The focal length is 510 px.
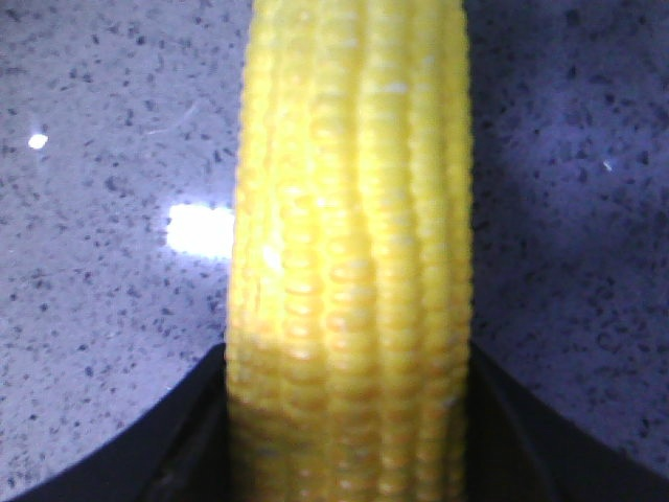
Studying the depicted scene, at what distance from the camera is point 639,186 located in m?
0.118

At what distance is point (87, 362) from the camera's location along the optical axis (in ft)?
0.507

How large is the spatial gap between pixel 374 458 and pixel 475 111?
3.18 inches

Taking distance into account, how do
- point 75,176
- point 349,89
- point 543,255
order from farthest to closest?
1. point 75,176
2. point 543,255
3. point 349,89

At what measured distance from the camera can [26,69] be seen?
0.468ft

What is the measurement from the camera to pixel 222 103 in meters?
0.134

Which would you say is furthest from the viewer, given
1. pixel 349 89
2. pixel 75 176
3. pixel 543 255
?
pixel 75 176

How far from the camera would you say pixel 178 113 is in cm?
13.6

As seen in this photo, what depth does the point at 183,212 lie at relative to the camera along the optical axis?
0.141m

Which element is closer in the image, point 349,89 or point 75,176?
point 349,89

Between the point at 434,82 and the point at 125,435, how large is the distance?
7.1 centimetres

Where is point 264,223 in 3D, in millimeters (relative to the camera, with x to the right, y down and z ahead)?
(-11, -3, 84)

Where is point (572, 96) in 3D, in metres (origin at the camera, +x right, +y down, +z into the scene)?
(0.055, -0.032, 0.118)

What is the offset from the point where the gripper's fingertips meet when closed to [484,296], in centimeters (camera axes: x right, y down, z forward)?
(3.5, -1.8, 1.2)

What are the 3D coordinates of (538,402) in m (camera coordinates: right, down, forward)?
(0.033, 0.026, 0.081)

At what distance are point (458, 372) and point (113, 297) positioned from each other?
0.104 meters

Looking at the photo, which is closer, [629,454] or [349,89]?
[349,89]

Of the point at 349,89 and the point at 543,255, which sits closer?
the point at 349,89

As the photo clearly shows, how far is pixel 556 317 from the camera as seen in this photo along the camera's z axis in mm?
127

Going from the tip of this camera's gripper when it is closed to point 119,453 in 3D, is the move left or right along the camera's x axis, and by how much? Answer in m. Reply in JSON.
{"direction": "left", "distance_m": 0.031}

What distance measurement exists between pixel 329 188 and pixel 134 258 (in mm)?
87

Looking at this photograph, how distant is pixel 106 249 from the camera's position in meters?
0.147

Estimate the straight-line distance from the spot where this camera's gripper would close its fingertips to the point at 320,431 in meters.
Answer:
0.035

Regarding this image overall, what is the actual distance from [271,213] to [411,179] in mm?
23

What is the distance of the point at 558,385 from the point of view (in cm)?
12.9

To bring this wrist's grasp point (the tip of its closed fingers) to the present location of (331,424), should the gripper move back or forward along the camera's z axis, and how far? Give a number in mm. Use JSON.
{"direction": "back", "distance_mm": 35}

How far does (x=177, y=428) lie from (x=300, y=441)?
0.020m
